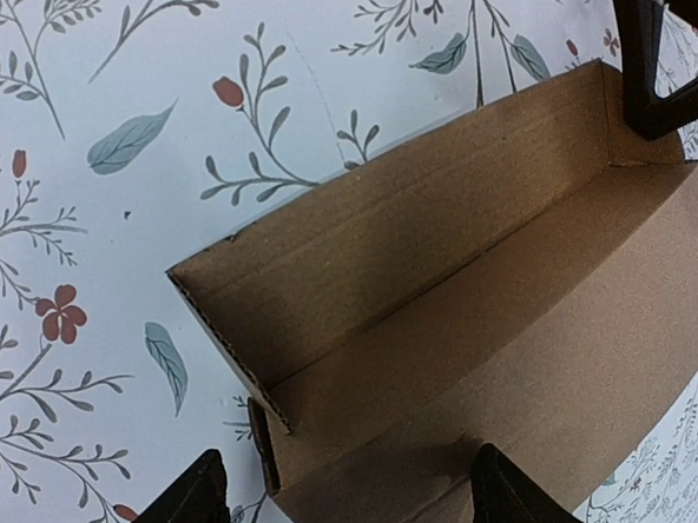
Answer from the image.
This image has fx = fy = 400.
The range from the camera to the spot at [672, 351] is 11.4 centimetres.
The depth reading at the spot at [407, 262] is 12.9 centimetres.
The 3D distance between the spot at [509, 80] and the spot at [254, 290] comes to 12.2 centimetres.
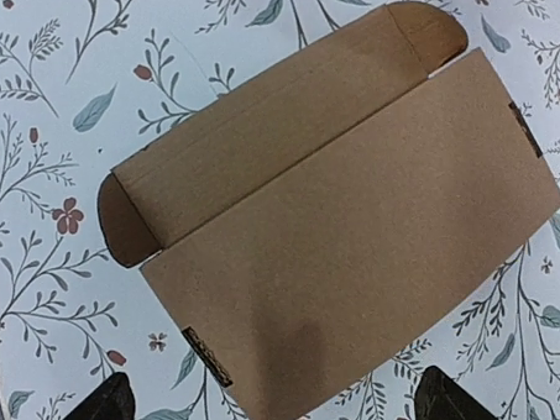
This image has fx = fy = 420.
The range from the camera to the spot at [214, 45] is 21.0 centimetres.
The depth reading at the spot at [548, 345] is 23.7 centimetres.
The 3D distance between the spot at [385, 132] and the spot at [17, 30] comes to 21.1 centimetres.
